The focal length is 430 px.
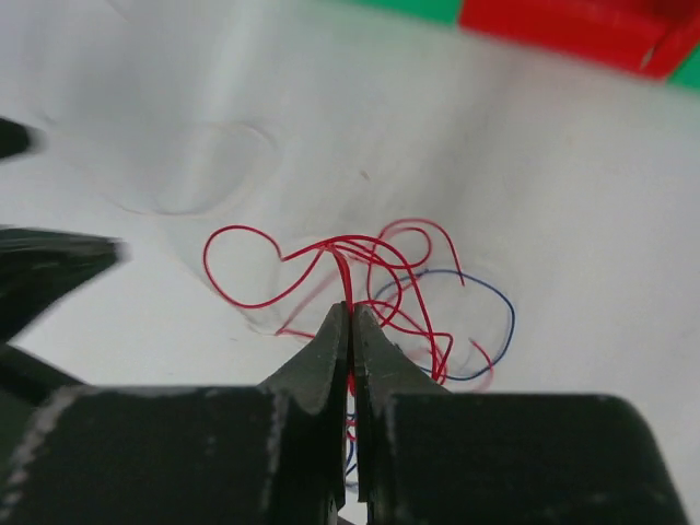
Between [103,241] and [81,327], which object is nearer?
[103,241]

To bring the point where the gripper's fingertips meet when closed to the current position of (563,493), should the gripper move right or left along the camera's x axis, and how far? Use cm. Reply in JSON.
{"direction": "right", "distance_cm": 1.6}

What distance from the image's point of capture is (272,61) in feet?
0.986

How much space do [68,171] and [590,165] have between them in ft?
1.252

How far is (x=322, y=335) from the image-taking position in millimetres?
110

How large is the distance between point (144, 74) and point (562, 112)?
29.5cm

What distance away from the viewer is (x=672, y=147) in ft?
0.882

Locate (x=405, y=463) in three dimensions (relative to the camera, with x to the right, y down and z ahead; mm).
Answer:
(4, 15, 30)

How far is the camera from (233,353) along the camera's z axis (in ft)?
1.093

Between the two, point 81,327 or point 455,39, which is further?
point 81,327

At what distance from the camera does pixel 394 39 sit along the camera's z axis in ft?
0.941

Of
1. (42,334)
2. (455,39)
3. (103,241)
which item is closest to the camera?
(103,241)

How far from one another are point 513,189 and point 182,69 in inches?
9.87

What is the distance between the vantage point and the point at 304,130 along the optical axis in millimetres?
303

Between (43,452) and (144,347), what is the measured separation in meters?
0.349

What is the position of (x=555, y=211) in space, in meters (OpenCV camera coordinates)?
(0.139, -0.032, 0.285)

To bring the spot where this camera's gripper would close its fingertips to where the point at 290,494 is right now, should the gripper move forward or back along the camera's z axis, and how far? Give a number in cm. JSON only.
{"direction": "back", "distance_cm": 10.9}

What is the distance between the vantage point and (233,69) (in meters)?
0.305

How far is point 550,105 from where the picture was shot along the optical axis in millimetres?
277

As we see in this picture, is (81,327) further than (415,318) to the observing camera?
Yes

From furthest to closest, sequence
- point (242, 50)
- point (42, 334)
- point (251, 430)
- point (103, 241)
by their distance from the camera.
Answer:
point (42, 334) > point (242, 50) > point (103, 241) > point (251, 430)

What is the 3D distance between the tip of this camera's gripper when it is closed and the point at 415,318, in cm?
16.9

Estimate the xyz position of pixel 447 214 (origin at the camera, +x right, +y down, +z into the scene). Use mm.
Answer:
(69, -31, 296)

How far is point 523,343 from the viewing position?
0.982 feet

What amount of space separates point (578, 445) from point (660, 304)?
1.043ft

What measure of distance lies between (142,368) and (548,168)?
342 millimetres

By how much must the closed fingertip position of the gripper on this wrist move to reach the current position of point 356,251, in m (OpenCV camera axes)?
(0.006, -0.023, 0.159)
